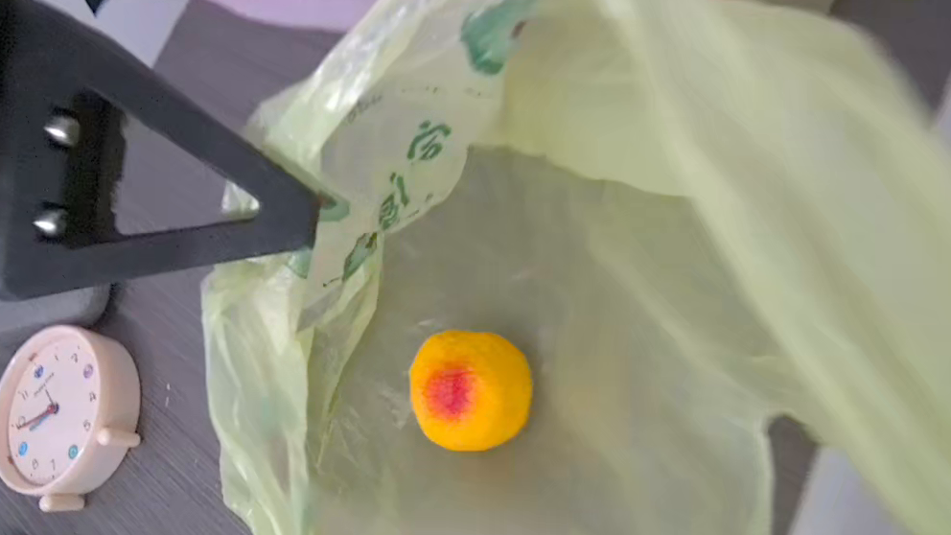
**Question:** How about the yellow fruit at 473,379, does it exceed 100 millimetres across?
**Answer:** no

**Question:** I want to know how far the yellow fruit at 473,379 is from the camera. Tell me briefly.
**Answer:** From the viewpoint of this photo, the yellow fruit at 473,379 is 351 millimetres away.

